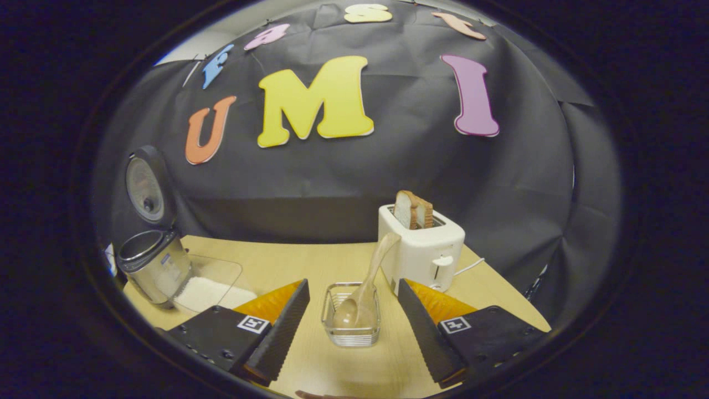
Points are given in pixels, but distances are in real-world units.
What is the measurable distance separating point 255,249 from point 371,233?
1.254ft

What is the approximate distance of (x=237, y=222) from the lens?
58.3cm

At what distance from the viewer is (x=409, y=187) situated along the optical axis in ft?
1.484

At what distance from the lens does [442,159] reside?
404 millimetres

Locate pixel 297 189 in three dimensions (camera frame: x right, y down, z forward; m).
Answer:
(-0.152, -0.087, 0.497)

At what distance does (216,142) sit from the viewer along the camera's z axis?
0.492 metres

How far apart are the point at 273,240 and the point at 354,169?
393 millimetres

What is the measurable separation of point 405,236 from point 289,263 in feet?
1.085

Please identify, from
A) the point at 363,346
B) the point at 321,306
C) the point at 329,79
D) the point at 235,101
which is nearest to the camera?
the point at 363,346

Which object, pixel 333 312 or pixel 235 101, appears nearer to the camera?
pixel 333 312

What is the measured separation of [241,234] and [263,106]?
528 millimetres

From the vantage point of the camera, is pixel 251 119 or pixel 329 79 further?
pixel 251 119

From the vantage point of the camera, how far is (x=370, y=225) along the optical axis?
528 millimetres

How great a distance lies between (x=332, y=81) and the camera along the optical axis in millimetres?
367

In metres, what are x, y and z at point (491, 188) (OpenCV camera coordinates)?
(0.420, -0.095, 0.421)

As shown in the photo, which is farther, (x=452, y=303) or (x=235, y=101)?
(x=235, y=101)

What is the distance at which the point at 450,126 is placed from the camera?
0.354 m

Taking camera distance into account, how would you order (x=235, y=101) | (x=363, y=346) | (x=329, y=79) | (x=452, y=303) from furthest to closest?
(x=235, y=101), (x=329, y=79), (x=363, y=346), (x=452, y=303)

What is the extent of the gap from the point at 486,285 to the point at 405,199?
0.302m

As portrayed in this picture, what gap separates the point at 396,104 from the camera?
36.4 centimetres

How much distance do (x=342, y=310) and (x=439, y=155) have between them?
0.436 meters

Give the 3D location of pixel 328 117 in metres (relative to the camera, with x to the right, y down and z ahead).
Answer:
(-0.058, -0.294, 0.411)

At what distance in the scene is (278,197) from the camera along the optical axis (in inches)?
20.16
